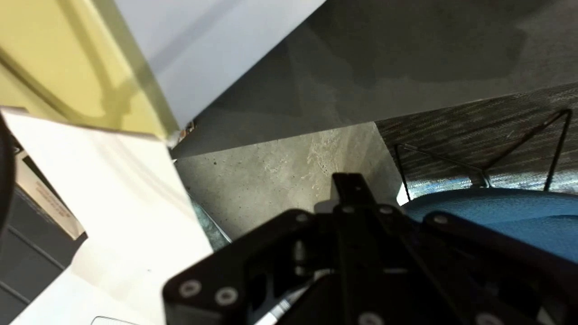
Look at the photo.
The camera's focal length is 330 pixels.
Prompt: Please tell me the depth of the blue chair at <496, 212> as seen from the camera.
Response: Roughly 0.732 metres

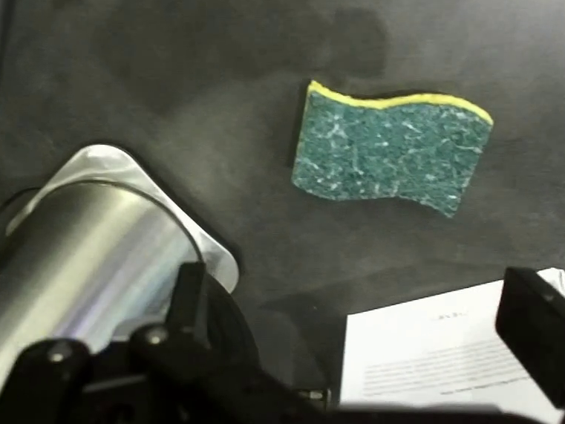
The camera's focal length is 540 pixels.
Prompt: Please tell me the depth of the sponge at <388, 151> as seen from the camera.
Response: Roughly 0.345 metres

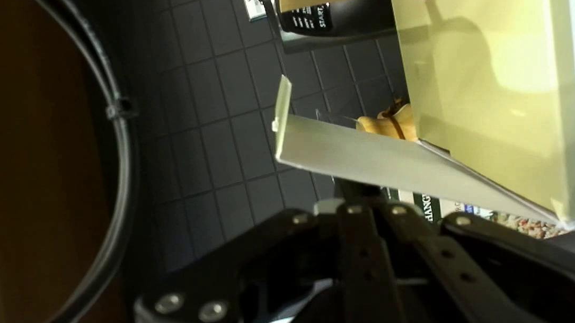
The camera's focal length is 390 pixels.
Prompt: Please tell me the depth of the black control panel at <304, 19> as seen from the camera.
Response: Roughly 0.314 metres

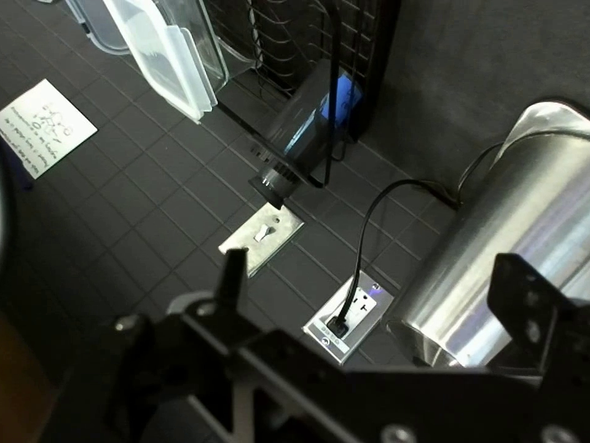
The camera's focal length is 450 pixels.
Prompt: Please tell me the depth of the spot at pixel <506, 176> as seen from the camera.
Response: Roughly 0.399 metres

